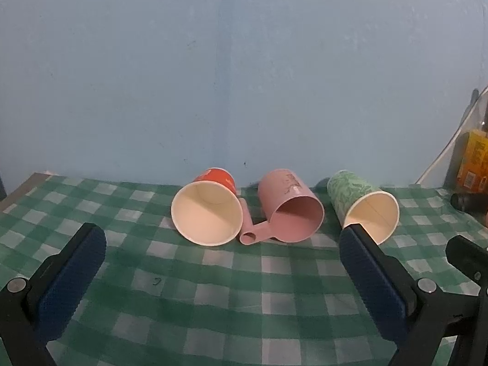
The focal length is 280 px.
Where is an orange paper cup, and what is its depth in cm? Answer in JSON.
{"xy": [208, 211], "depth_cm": 36.7}
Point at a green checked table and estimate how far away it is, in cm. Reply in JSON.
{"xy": [222, 315], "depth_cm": 24.1}
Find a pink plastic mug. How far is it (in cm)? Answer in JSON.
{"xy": [291, 211], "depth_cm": 39.1}
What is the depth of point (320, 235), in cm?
37.1
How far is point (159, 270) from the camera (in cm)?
29.3
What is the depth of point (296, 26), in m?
0.402
